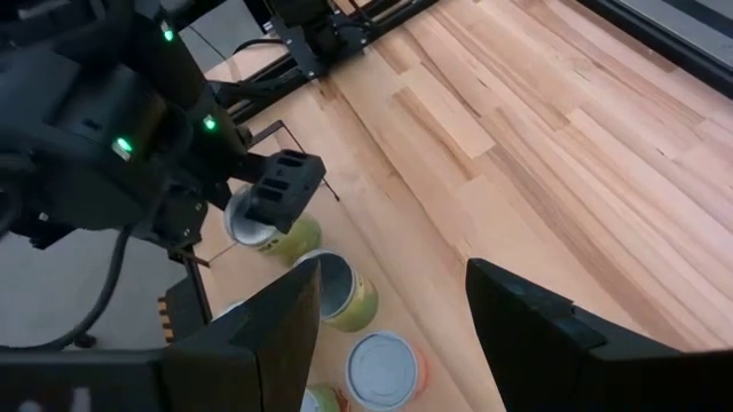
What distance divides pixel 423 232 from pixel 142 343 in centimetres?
151.0

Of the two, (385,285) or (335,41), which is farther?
(335,41)

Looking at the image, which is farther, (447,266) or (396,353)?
(447,266)

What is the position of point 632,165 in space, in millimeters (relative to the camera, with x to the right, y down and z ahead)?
(335, -53, 456)

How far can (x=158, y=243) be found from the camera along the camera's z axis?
0.248 metres

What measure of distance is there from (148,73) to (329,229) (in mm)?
307

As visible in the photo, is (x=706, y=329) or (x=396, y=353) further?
(x=706, y=329)

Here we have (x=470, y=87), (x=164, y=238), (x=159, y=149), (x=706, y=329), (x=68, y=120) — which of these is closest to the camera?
(x=68, y=120)

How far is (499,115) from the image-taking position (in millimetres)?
539

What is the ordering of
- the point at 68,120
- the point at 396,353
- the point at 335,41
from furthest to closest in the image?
the point at 335,41, the point at 396,353, the point at 68,120

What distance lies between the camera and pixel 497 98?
55.2cm

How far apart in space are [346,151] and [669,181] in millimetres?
424

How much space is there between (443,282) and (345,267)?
0.165m

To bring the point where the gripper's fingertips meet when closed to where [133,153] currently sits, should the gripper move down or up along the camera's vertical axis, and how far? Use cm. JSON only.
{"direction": "up", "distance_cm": 4.5}

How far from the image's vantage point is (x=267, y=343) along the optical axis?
0.203 ft

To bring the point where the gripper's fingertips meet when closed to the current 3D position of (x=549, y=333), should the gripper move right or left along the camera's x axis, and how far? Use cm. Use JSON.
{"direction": "right", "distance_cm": 2.3}

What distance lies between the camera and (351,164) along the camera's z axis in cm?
57.5

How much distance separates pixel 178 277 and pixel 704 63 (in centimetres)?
175.0

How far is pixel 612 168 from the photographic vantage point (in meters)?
0.462

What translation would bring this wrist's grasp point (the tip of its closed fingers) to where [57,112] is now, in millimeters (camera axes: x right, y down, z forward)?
(-141, -59, 48)

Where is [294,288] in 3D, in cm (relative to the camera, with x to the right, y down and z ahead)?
(-1.5, 1.8, 8.2)

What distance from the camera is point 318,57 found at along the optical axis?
2.176 feet

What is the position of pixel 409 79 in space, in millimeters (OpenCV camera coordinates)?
(76, -214, 615)

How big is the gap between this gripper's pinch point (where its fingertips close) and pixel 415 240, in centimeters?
38.9

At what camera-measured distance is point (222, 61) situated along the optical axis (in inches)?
31.39

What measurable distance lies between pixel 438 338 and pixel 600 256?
21.0 centimetres

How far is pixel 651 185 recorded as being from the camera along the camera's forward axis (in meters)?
0.441
